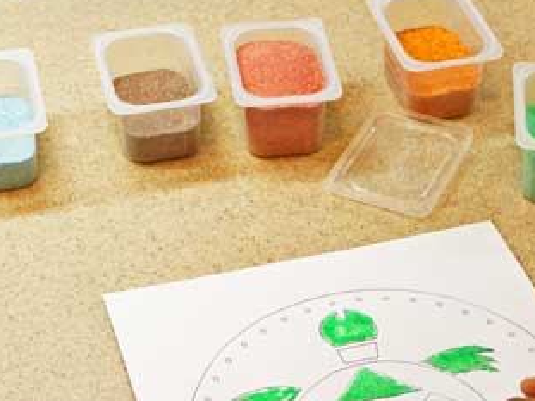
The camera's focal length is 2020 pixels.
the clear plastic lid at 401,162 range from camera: 116 cm
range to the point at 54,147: 118 cm
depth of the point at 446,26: 123 cm
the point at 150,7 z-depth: 129 cm
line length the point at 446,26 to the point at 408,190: 15 cm
